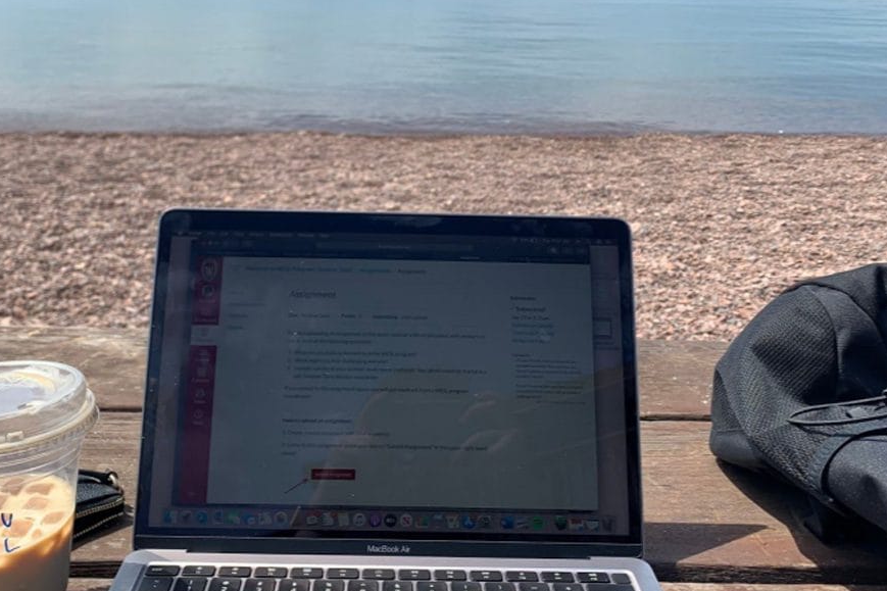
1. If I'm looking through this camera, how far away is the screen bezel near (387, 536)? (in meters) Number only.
0.734
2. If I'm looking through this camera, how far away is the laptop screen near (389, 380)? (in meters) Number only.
0.759
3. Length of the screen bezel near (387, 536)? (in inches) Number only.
11.6
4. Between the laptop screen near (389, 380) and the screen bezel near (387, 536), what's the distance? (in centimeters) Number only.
9.3
